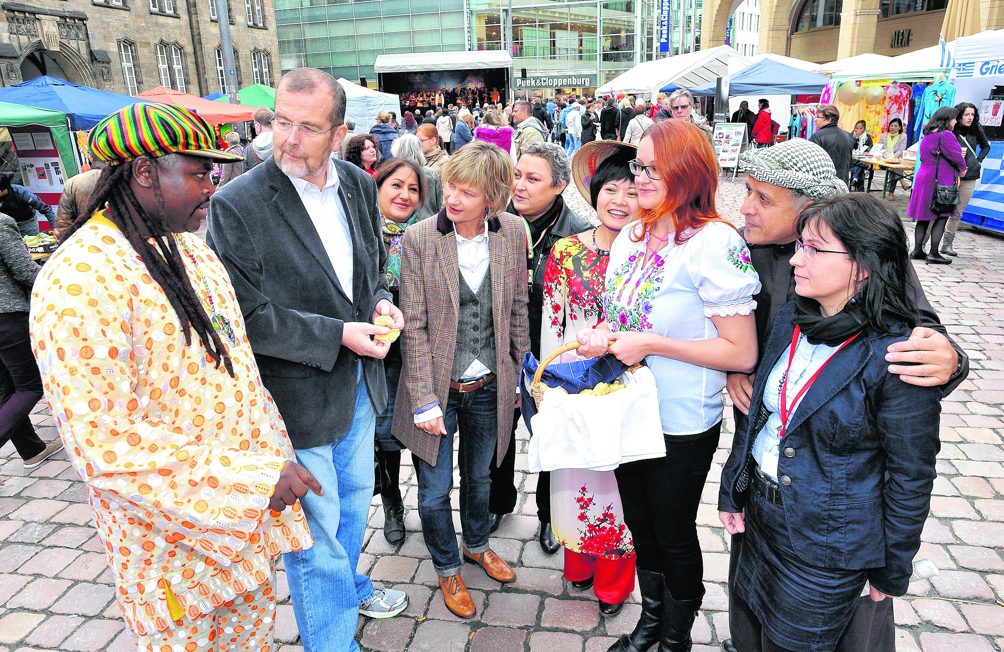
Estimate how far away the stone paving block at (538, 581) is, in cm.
303.9
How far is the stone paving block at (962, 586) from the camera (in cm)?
287.1
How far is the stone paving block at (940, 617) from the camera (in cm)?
270.1
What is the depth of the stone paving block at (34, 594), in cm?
302.9
